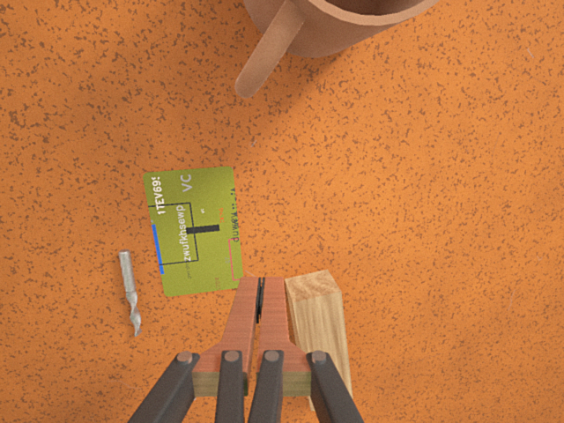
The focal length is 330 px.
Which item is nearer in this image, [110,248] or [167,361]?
[110,248]

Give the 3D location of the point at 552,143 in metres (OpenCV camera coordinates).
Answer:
(0.195, -0.049, 0.238)

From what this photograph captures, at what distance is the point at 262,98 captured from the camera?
0.196 meters

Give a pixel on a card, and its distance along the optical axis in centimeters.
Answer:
(195,229), 21.2 centimeters

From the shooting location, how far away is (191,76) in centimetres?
18.6

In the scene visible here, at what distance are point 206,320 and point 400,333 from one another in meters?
0.156

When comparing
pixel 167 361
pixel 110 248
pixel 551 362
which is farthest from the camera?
pixel 551 362

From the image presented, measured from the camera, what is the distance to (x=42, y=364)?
0.225m

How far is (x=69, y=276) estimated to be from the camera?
8.23 inches

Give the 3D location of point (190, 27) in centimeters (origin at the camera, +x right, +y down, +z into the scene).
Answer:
(-5.0, -10.0, 17.8)

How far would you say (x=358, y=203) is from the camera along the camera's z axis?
227mm

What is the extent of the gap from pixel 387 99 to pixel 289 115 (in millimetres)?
64

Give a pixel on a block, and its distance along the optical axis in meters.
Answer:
(319, 319), 0.214 meters

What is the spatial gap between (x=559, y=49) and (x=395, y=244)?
0.167 m

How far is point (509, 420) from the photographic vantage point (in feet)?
1.072

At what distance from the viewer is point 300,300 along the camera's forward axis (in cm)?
20.8

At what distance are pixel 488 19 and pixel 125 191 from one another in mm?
247

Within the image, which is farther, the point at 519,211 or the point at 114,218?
the point at 519,211

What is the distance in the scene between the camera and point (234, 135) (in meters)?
0.199
